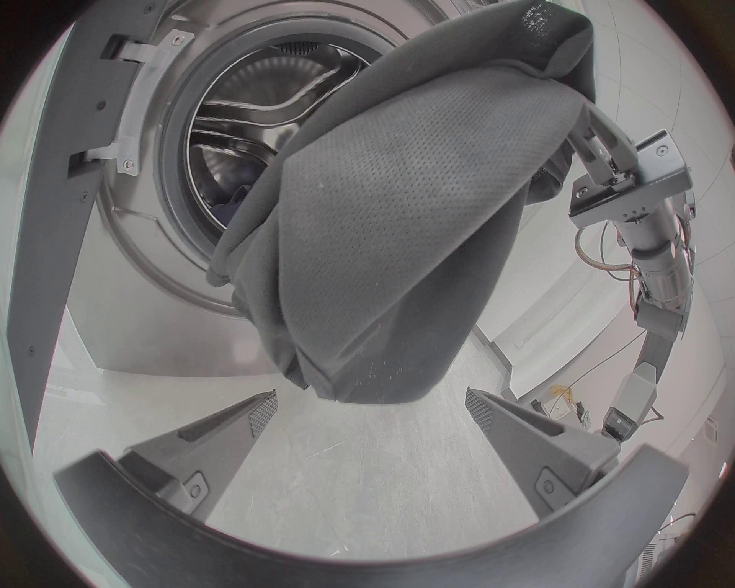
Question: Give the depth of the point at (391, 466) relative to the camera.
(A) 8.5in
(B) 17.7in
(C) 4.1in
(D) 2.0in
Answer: B

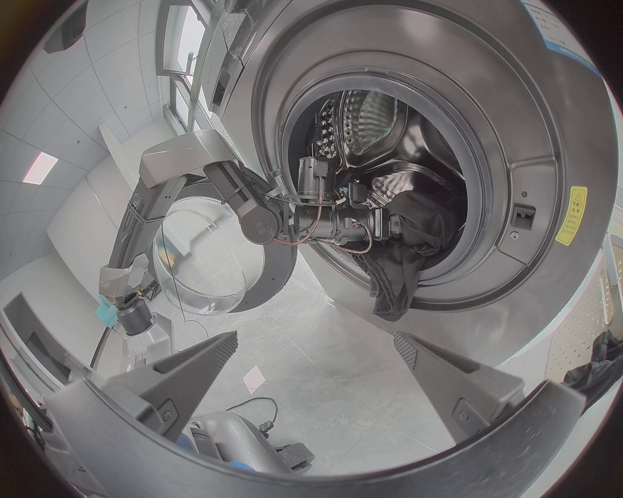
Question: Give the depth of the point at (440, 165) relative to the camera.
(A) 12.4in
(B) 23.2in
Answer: A

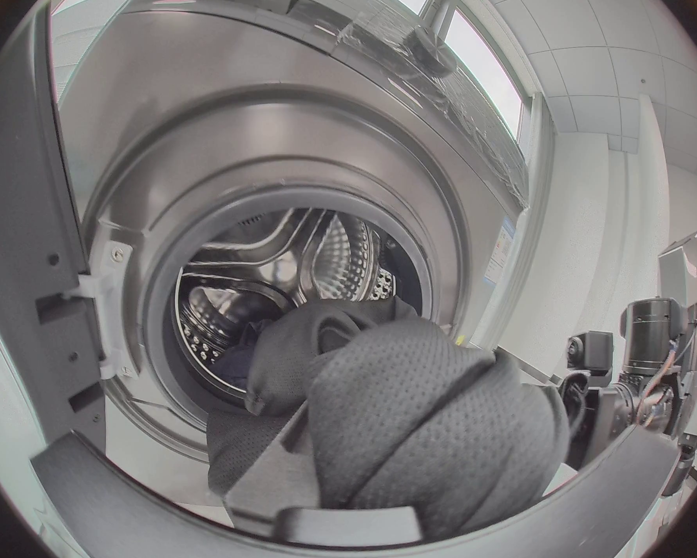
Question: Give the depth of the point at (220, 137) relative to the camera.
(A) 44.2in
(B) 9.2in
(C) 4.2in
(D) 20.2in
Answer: C

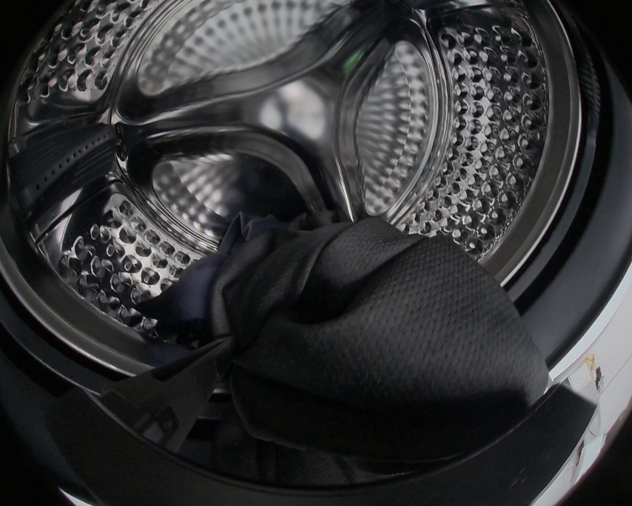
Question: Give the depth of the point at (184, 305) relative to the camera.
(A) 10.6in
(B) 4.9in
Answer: B

